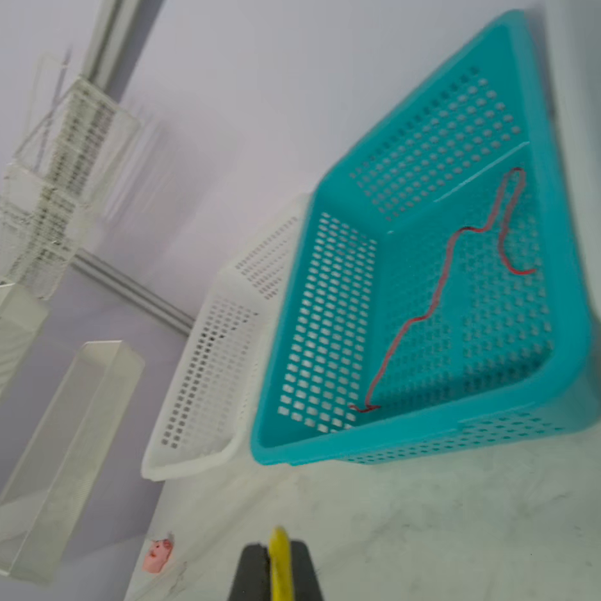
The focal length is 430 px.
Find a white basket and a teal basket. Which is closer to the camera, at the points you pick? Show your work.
White basket: at (203, 428), depth: about 62.8 cm
Teal basket: at (515, 350), depth: about 32.4 cm
Comparison: 32.4 < 62.8
Closer: teal basket
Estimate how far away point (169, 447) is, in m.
0.599
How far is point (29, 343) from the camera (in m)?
0.644
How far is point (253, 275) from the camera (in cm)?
71.7
